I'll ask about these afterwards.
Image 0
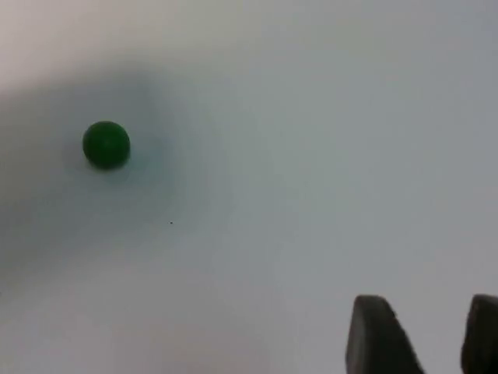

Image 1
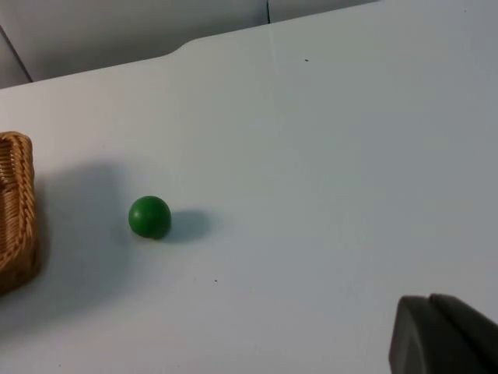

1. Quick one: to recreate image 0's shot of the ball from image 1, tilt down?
yes
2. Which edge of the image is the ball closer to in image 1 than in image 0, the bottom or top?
bottom
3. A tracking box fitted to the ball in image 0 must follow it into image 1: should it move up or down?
down
